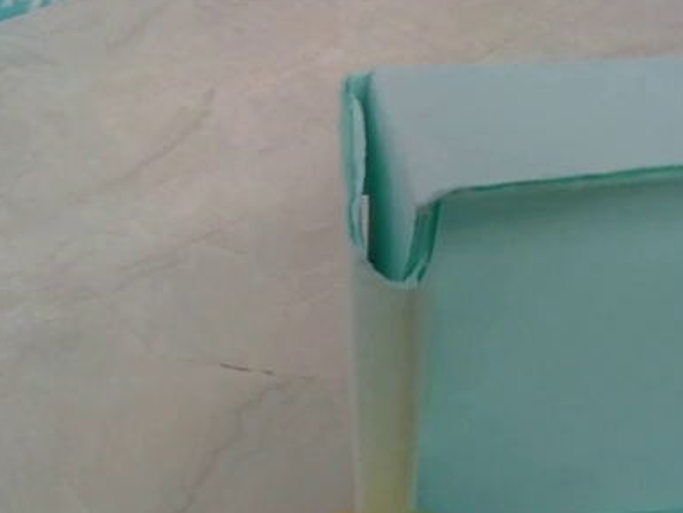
the spot at pixel column 133, row 174 range from camera = 28.3 cm
lens-to-spot at pixel column 16, row 350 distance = 24.0 cm
closer: the spot at pixel column 117, row 503 or the spot at pixel column 242, row 231 = The spot at pixel column 117, row 503
the spot at pixel column 180, row 469 z distance from camera = 20.2 cm
